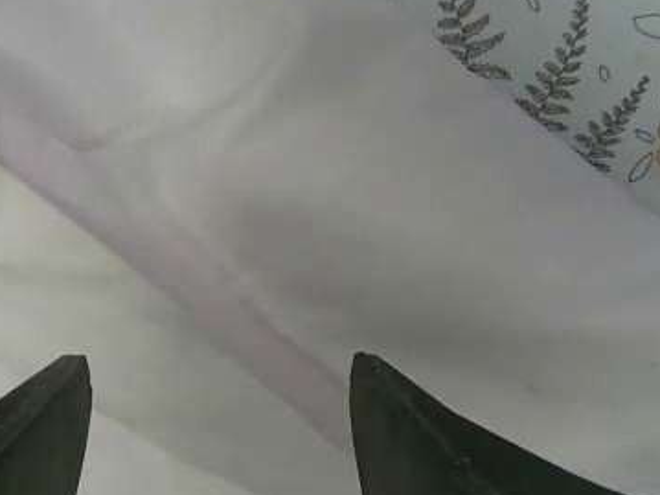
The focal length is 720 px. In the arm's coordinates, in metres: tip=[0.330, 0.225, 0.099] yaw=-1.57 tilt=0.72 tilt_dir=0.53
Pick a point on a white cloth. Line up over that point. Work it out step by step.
White cloth: at (238, 115)
Spot straight below the gripper: (321, 284)
Gap right in the image ≈ -0.027 m
Gap up in the image ≈ 0.049 m
Image right, in the arm's axes = (cos(yaw), sin(yaw)) = (cos(-1.57), sin(-1.57)) = (0.001, -1.000)
Image up, in the arm's axes = (-sin(yaw), cos(yaw)) = (1.000, 0.001)
Move = gap right * image right + gap up * image up = -0.027 * (0.001, -1.000) + 0.049 * (1.000, 0.001) = (0.049, 0.027) m
New position = tip + move = (0.330, 0.225) + (0.049, 0.027) = (0.379, 0.252) m
Length of the move = sqrt(0.049^2 + 0.027^2) = 0.056 m
Already lined up (within 0.02 m)? 0.056 >= 0.02, so no
